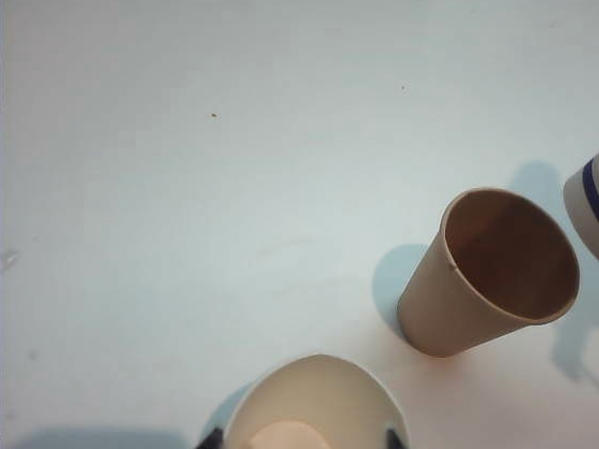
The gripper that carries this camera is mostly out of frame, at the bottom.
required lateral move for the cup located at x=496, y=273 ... Right.
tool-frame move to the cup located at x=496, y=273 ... Right 3.8 inches, down 3.0 inches, forward 7.5 inches.
